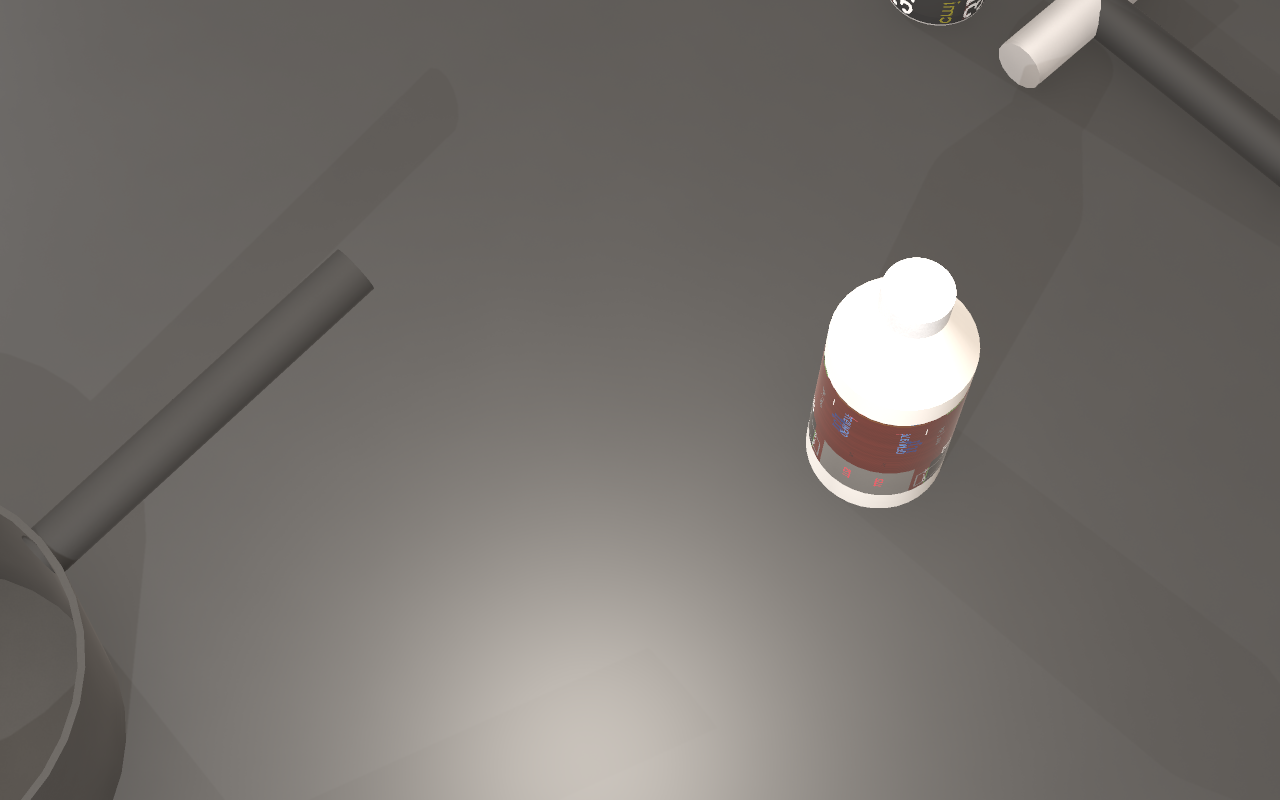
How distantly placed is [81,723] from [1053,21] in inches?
22.47

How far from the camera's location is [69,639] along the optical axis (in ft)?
3.056

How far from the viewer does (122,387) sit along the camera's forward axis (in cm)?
99.0

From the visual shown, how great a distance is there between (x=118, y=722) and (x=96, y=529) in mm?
93

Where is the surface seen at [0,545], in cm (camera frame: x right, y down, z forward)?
(-26.8, 6.1, 90.1)

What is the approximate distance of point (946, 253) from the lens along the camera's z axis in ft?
3.382

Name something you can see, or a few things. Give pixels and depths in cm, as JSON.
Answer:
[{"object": "bottle", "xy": [891, 385], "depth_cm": 87.5}]

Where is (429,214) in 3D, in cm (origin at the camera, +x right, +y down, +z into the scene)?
(-10.1, -8.9, 103.4)

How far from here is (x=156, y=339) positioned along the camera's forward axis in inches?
39.42

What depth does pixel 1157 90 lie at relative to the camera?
3.526ft

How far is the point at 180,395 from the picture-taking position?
0.870m

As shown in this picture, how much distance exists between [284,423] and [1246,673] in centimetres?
44.4

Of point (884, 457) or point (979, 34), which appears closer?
point (884, 457)

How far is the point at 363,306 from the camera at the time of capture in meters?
1.011

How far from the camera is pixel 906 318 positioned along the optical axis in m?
0.848

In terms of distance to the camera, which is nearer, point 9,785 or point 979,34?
point 9,785

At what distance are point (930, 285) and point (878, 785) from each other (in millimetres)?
219

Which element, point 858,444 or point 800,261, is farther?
point 800,261
